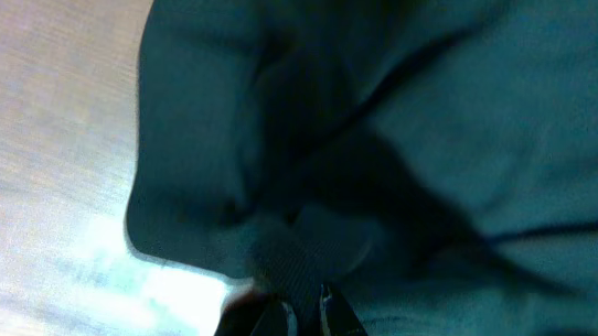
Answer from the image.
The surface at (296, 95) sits 20.5 centimetres from the camera.
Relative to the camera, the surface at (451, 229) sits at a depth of 22.7 centimetres.
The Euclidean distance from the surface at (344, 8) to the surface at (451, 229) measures 15.0 centimetres.
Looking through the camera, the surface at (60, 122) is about 20.0 centimetres away.
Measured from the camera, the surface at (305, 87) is 20.4 centimetres away.
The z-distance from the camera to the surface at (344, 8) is 20.0 centimetres.
